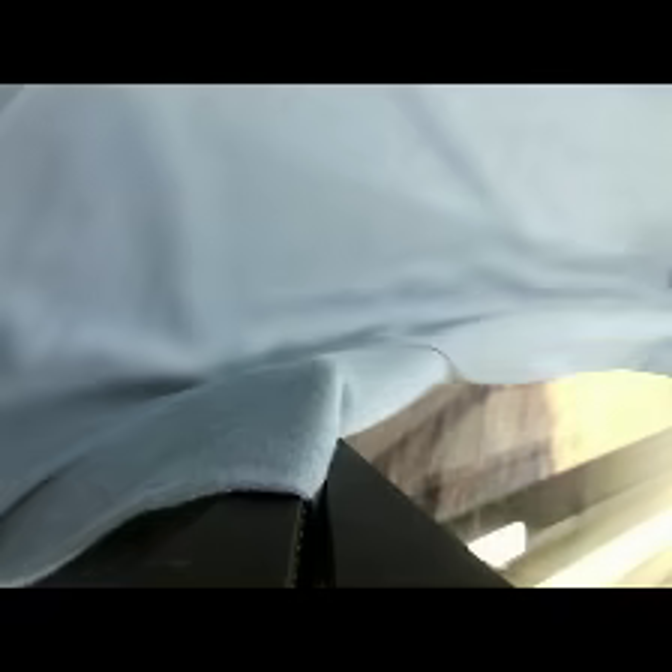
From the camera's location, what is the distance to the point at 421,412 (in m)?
0.437

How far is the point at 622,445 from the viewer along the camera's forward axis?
61.9 centimetres

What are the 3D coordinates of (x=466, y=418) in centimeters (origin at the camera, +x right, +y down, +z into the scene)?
(9.9, 4.6, 46.5)

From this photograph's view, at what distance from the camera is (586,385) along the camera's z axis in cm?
55.9

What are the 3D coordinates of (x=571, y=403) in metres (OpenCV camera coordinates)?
(0.197, 0.043, 0.549)

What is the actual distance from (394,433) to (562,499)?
217 mm

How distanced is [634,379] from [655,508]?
152mm

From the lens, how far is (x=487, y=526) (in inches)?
19.86

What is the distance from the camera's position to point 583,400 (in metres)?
0.559

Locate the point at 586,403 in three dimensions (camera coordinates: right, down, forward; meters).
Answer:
(0.214, 0.044, 0.564)

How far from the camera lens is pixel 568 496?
1.881 ft

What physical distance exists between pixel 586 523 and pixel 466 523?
0.170 metres

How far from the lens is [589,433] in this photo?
0.576 metres

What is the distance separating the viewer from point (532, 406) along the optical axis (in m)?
0.513

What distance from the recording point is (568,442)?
1.829 ft

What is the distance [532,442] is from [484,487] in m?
0.057
